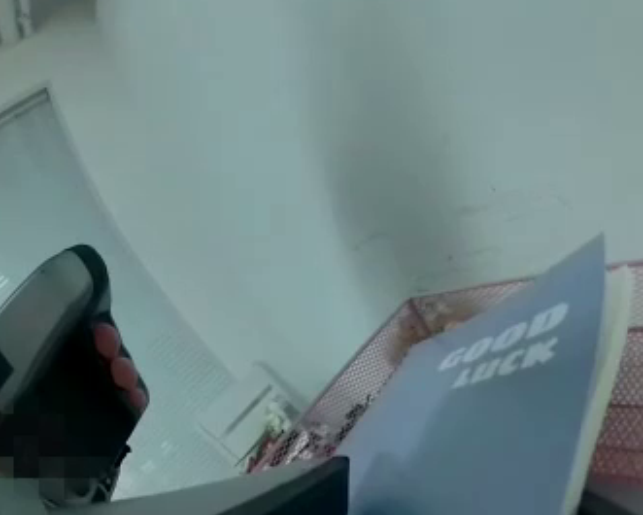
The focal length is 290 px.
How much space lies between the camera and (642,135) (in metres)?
0.167

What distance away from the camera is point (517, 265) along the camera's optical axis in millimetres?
309

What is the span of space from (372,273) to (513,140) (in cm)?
29.2

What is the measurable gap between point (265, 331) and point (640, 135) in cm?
83.4

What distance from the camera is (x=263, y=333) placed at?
812mm

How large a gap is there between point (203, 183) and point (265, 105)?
29.4 centimetres

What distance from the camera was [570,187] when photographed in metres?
0.235

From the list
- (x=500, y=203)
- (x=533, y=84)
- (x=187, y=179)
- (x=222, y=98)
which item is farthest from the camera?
(x=187, y=179)

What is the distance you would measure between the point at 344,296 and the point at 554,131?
42.4 centimetres

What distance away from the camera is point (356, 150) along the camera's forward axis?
412 millimetres

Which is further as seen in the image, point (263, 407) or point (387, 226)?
point (263, 407)

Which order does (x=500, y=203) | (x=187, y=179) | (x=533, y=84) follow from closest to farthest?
(x=533, y=84) < (x=500, y=203) < (x=187, y=179)

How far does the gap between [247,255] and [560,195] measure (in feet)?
2.036

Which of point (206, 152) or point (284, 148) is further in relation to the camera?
point (206, 152)

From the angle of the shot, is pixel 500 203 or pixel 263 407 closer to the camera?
pixel 500 203

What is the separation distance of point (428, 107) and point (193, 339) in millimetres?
1082

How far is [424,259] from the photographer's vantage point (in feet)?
1.324

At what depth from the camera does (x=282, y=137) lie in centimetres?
49.0

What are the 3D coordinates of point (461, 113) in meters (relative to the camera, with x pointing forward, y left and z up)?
(0.293, -0.141, 0.166)

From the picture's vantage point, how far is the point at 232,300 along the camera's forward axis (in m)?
0.846

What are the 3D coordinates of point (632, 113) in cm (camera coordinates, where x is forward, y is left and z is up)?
(16.8, -26.5, 15.8)

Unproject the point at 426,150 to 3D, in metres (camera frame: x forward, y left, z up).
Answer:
(0.344, -0.120, 0.135)

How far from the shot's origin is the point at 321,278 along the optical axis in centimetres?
57.2
